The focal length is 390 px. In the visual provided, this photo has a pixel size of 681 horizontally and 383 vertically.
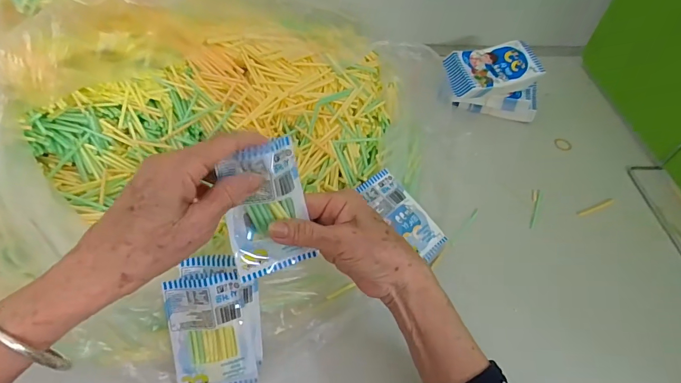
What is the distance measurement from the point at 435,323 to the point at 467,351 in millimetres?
29

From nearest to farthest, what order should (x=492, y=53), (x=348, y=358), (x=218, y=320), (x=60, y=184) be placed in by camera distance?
(x=218, y=320), (x=348, y=358), (x=60, y=184), (x=492, y=53)

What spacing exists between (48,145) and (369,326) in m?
0.376

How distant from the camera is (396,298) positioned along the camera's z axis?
0.991ft

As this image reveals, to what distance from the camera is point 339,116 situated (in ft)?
1.549

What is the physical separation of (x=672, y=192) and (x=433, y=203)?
11.85 inches

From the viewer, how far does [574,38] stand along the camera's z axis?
650 mm

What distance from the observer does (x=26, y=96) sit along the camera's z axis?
1.149 feet

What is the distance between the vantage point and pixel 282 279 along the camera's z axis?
35.8 cm

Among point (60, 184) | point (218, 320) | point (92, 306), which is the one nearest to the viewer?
point (92, 306)

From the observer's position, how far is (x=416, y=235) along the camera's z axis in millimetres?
409

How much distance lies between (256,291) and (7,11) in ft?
1.280

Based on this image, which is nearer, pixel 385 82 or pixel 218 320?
pixel 218 320

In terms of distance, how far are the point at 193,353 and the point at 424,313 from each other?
196mm

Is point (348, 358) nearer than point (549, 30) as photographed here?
Yes

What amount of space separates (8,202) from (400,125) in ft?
1.305

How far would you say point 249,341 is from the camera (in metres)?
0.341

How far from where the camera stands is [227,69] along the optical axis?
1.626 feet

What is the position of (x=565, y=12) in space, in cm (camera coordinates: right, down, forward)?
(37.4, -29.9, 64.8)

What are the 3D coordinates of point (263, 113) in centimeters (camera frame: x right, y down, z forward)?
(-9.4, -9.4, 47.1)

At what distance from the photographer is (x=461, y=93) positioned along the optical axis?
1.663ft

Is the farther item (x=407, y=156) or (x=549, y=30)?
(x=549, y=30)

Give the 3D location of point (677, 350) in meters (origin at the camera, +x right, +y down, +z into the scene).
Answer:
(0.403, 0.190, 0.464)
